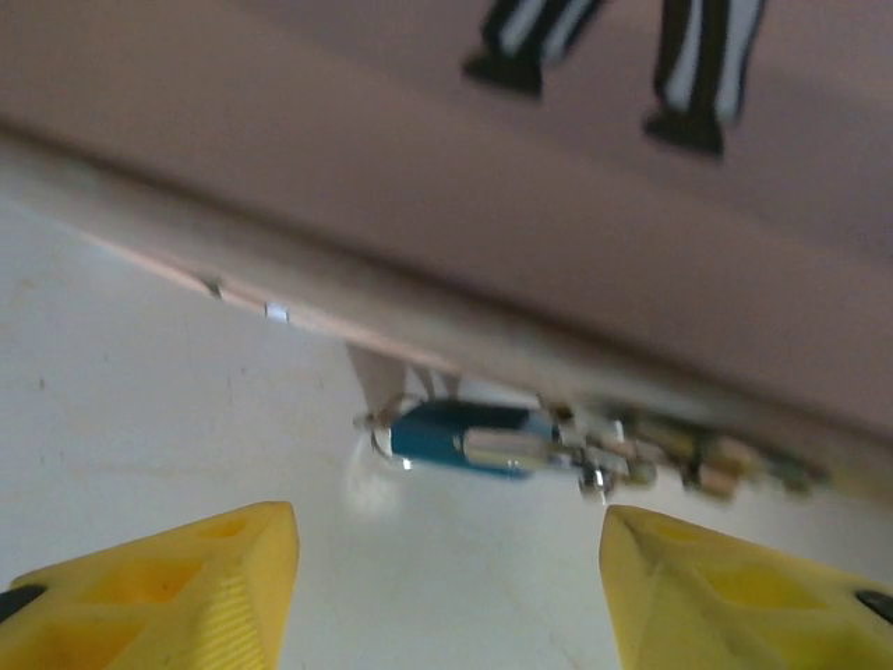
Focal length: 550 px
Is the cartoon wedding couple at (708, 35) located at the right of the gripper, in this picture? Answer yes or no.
yes
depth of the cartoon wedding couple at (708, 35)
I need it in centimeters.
4.3 cm
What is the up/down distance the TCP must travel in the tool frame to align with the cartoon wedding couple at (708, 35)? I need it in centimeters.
7.4 cm up
